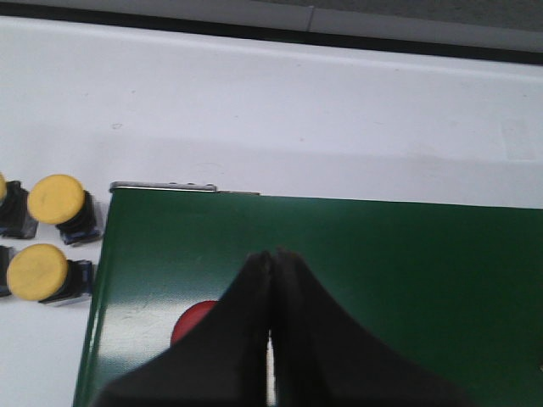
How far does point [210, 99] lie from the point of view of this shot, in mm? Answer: 423 mm
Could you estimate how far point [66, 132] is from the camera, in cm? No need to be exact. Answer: 39 cm
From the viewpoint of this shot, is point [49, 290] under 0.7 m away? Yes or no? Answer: Yes
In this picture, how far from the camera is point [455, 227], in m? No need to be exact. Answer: 0.32 m
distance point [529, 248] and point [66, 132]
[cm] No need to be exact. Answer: 41 cm
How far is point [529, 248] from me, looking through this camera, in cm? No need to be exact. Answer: 32 cm
